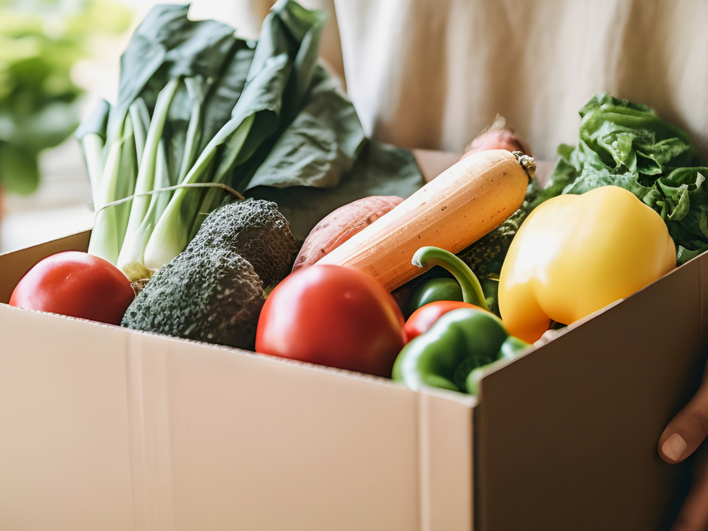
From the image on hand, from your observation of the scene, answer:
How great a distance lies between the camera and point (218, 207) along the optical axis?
3.07ft

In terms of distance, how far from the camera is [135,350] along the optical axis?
21.0 inches

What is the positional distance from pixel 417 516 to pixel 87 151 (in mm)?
724

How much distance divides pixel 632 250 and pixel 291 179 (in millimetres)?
383

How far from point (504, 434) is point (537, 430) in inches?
1.7

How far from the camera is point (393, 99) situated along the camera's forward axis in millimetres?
1040

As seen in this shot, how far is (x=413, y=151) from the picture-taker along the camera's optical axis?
1.02 meters

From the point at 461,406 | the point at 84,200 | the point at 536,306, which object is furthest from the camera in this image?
the point at 84,200

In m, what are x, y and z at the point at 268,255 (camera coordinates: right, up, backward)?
(-0.08, 0.01, -0.77)

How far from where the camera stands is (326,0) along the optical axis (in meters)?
1.10

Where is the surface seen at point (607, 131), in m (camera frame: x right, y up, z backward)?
(0.27, 0.14, -0.83)

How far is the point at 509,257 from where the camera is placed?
78 centimetres

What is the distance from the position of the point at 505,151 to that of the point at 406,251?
16cm

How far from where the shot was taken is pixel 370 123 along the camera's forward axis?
108 cm

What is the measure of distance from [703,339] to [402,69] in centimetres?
52

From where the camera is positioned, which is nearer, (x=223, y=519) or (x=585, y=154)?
(x=223, y=519)

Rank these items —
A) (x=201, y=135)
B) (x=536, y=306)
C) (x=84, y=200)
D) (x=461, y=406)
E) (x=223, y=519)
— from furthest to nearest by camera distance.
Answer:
(x=84, y=200) > (x=201, y=135) > (x=536, y=306) > (x=223, y=519) > (x=461, y=406)

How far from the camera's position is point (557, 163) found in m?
0.93

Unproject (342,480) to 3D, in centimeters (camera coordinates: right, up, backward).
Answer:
(-1, -13, -49)

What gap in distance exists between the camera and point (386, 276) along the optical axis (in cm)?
78

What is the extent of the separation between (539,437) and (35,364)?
356mm

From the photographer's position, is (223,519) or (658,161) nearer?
(223,519)

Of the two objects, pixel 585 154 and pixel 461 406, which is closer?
pixel 461 406
